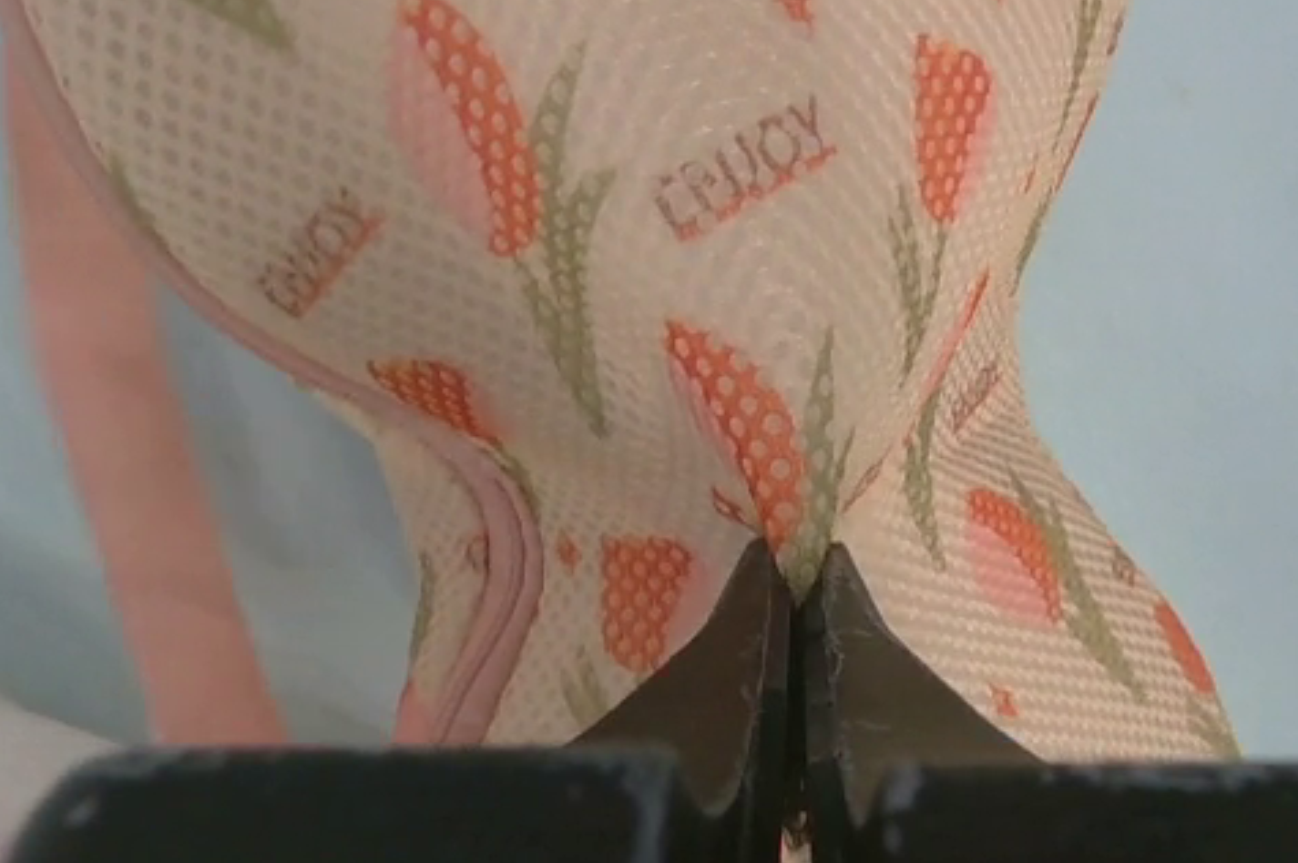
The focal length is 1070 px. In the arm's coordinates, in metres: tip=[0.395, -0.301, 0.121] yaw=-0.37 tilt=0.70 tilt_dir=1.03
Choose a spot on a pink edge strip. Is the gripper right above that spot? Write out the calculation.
Pink edge strip: at (493, 643)
Spot straight below the gripper: (738, 433)
Offset right in the picture: about -0.044 m
Offset up in the picture: about -0.014 m
Picture right, in the arm's axes = (cos(yaw), sin(yaw)) = (cos(-0.37), sin(-0.37)) = (0.932, -0.362)
Picture up, in the arm's axes = (-sin(yaw), cos(yaw)) = (0.362, 0.932)
Move = offset right * picture right + offset up * picture up = -0.044 * (0.932, -0.362) + (-0.014) * (0.362, 0.932) = (-0.046, 0.003) m
Goal = tip + move = (0.395, -0.301) + (-0.046, 0.003) = (0.349, -0.298) m
Length of the move = sqrt((-0.046)^2 + 0.003^2) = 0.046 m
Lined up (within 0.02 m)? 0.046 >= 0.02, so no
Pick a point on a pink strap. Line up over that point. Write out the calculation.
Pink strap: at (94, 293)
Spot straight below the gripper: (738, 433)
Offset right in the picture: about -0.139 m
Offset up in the picture: about 0.035 m
Picture right, in the arm's axes = (cos(yaw), sin(yaw)) = (cos(-0.37), sin(-0.37)) = (0.932, -0.362)
Picture up, in the arm's axes = (-sin(yaw), cos(yaw)) = (0.362, 0.932)
Move = offset right * picture right + offset up * picture up = -0.139 * (0.932, -0.362) + 0.035 * (0.362, 0.932) = (-0.117, 0.083) m
Goal = tip + move = (0.395, -0.301) + (-0.117, 0.083) = (0.278, -0.218) m
Length of the move = sqrt((-0.117)^2 + 0.083^2) = 0.143 m
Lined up to begin with (within 0.02 m)? 0.143 >= 0.02, so no
